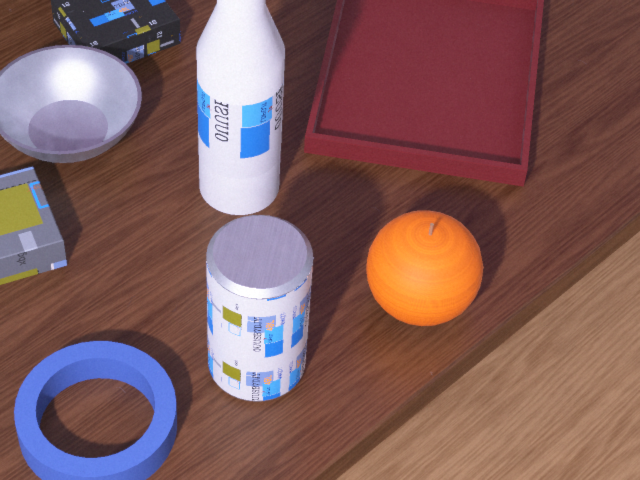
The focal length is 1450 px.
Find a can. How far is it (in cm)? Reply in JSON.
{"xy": [258, 306], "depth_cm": 88.0}
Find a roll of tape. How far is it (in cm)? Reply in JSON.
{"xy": [83, 368], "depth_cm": 95.9}
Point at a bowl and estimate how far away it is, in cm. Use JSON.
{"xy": [67, 102], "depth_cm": 112.7}
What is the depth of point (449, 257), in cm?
96.3
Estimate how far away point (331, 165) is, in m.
1.104
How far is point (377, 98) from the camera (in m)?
1.148
